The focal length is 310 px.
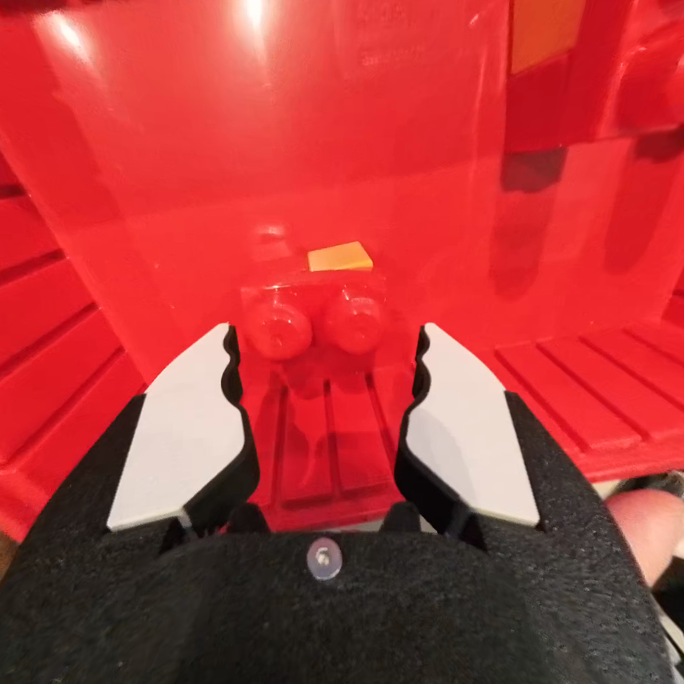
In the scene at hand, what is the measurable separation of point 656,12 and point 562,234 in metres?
0.111

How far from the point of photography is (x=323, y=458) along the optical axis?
0.572ft

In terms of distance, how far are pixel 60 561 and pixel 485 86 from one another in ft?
0.727

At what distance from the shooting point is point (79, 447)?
0.155 meters

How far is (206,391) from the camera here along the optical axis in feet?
0.284

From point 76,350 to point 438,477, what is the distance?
194 mm

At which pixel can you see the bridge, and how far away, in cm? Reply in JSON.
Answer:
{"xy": [312, 313], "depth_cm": 12.2}

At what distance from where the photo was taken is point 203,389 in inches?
3.45

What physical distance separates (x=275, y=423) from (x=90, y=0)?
8.42 inches

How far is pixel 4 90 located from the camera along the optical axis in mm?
128

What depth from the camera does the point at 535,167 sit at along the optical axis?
170 millimetres

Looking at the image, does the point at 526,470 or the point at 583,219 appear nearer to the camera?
the point at 526,470

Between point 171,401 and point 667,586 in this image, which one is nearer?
point 171,401

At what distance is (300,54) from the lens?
135 mm

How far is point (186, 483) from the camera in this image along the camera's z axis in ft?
0.209

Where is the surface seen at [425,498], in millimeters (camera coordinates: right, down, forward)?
(19, 36, 70)

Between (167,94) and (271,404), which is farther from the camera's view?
(271,404)

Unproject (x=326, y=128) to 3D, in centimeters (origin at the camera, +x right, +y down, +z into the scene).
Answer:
(-0.8, -10.5, 15.0)
